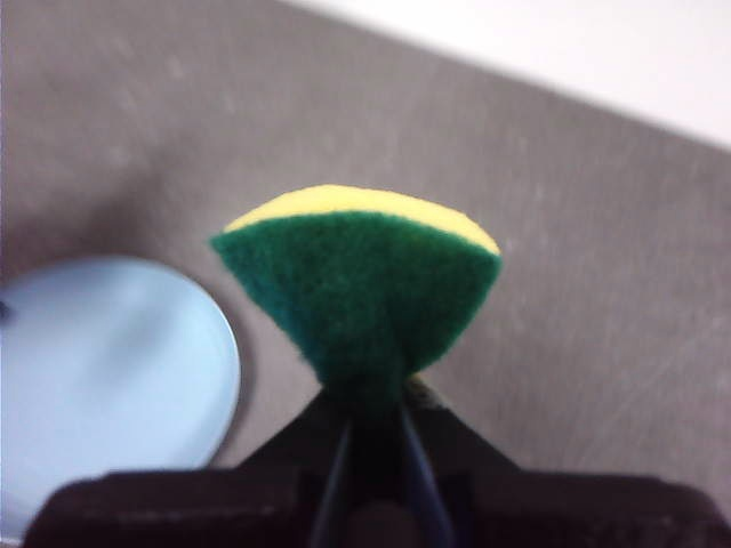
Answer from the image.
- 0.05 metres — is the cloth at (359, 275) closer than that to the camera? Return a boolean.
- false
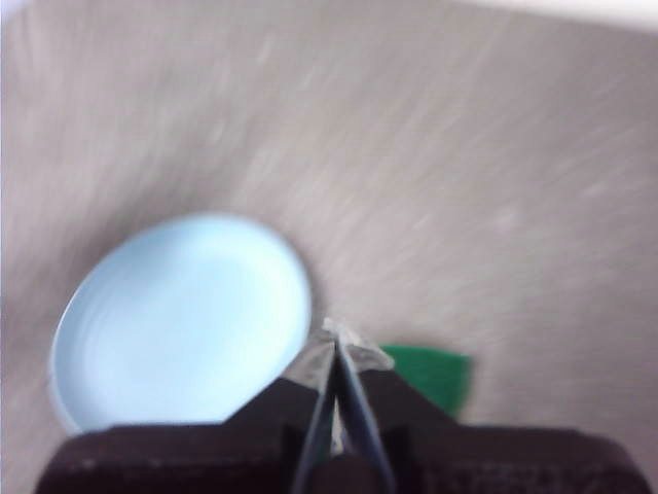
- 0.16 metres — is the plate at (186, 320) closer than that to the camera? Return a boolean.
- false
